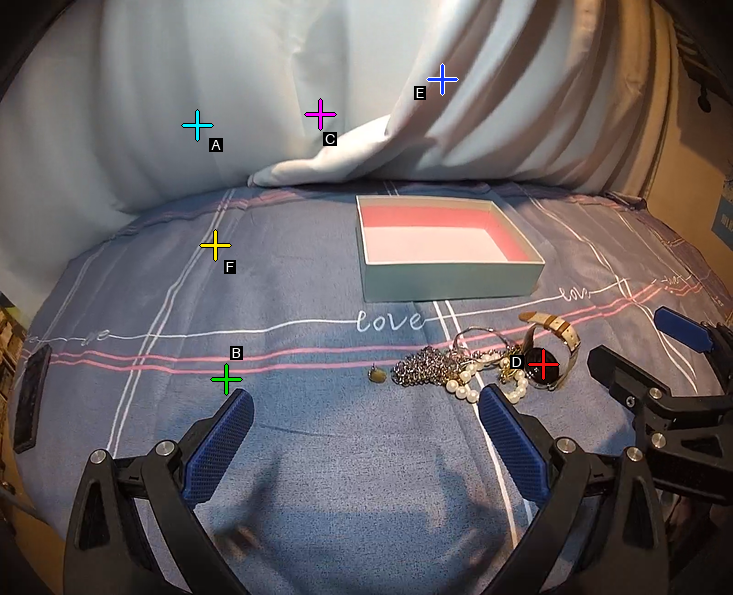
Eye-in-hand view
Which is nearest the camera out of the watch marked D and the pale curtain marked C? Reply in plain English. Depth-wise, of the watch marked D and the pale curtain marked C, the nearer is the watch.
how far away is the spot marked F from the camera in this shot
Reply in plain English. Seen from the camera, the spot marked F lies at a depth of 36 centimetres.
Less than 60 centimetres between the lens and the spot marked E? Yes.
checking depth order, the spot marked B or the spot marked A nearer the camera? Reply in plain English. When the spot marked B and the spot marked A are compared by distance to the camera, the closer is the spot marked B.
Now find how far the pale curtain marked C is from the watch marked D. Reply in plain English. distance from the watch marked D to the pale curtain marked C is roughly 51 centimetres
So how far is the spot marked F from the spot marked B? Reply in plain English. The spot marked F and the spot marked B sit about 24 centimetres from each other.
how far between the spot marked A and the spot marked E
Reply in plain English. The vector from the spot marked A to the spot marked E has a length of 39 centimetres.
